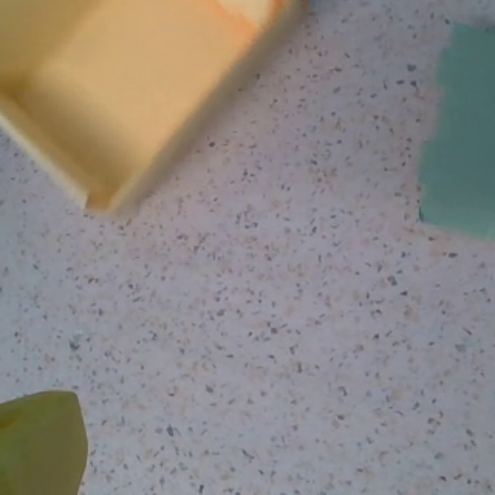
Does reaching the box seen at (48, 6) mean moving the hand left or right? left
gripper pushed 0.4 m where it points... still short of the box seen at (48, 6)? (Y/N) N
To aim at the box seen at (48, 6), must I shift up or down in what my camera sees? up
